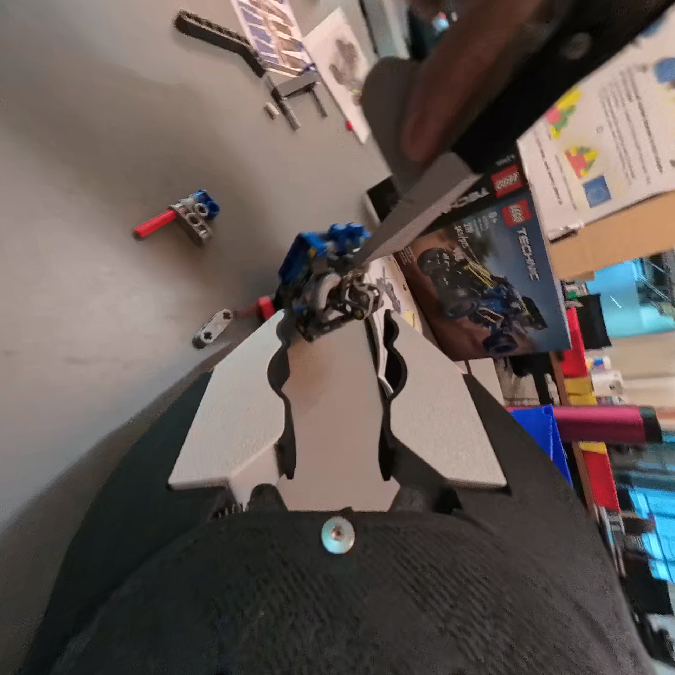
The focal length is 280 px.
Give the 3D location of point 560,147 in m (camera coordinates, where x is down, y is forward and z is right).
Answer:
(-0.225, 0.334, 0.263)

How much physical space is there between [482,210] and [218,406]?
0.292 metres

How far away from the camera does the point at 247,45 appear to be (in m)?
0.204

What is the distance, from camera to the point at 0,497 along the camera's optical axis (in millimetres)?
94

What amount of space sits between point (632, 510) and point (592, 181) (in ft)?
21.570

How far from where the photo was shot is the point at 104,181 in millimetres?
131

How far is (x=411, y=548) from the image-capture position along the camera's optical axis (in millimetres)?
48

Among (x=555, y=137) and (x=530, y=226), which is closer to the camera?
(x=530, y=226)

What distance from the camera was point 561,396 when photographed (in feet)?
4.978

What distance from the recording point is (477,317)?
13.58 inches

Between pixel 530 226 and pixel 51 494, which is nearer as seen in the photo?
pixel 51 494

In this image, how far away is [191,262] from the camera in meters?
0.156

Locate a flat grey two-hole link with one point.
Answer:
(213, 328)

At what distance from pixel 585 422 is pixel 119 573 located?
60.9 cm

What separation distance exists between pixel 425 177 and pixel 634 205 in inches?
15.89

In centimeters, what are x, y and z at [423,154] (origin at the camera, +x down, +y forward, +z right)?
(-7.0, 10.9, 3.3)

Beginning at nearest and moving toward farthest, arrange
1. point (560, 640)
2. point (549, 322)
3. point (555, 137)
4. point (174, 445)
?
point (560, 640)
point (174, 445)
point (549, 322)
point (555, 137)

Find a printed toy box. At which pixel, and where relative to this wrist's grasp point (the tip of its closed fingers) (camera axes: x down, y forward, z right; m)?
(486, 277), offset (-0.051, 0.156, 0.162)

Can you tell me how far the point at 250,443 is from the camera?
0.069 m
